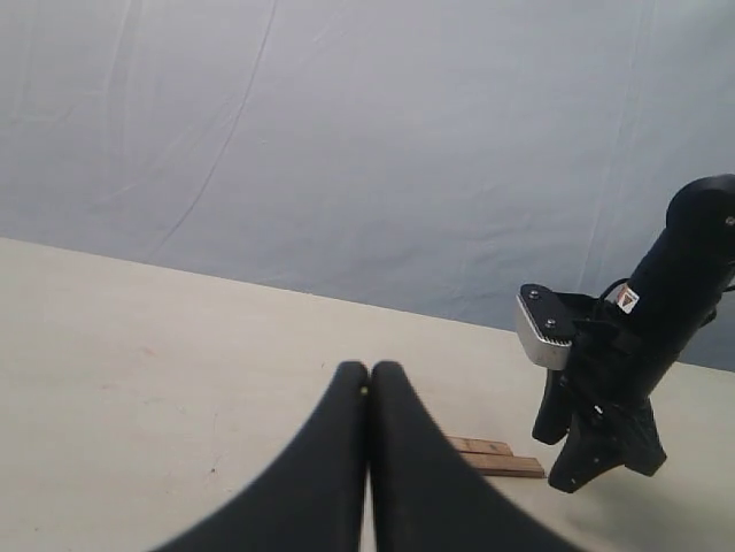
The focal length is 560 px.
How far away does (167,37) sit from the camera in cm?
76.7

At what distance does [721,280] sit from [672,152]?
2.430 feet

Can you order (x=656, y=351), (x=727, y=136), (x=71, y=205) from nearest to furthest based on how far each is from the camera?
(x=656, y=351) < (x=71, y=205) < (x=727, y=136)

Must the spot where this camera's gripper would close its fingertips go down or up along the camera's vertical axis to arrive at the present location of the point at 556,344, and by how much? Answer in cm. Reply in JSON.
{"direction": "down", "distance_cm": 3.9}

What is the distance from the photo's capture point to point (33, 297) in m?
0.57

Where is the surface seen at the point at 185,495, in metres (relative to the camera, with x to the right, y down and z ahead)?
(-0.123, 0.167, 0.389)

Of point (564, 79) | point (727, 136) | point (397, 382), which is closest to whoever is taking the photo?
point (397, 382)

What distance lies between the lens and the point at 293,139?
852 mm

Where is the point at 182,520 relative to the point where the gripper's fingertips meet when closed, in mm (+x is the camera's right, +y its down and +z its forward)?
(-120, 142, 249)

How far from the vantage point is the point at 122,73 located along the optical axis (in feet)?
2.51

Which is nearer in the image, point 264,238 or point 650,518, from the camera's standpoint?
point 650,518

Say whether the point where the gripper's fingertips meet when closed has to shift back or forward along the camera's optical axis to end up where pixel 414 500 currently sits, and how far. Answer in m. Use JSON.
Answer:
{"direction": "back", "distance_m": 0.051}

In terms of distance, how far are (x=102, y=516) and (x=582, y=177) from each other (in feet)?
2.92

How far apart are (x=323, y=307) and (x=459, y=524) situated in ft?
2.24

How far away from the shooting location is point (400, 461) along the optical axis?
0.08 m

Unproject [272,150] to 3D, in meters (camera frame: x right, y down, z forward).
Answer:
(-0.139, -0.151, 0.849)

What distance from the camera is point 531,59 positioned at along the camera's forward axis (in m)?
0.90

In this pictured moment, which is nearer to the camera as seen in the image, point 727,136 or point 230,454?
point 230,454

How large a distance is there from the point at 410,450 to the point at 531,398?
634 mm

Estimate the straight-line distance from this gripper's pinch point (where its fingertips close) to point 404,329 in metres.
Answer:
0.64

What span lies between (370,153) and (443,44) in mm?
197

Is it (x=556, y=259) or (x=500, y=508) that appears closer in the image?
(x=500, y=508)

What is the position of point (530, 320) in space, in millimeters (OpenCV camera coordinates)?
(130, 55, 448)

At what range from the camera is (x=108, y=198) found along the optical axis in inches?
31.93

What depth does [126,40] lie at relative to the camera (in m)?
0.76

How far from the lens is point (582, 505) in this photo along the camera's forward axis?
50.4cm

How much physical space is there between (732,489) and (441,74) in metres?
0.65
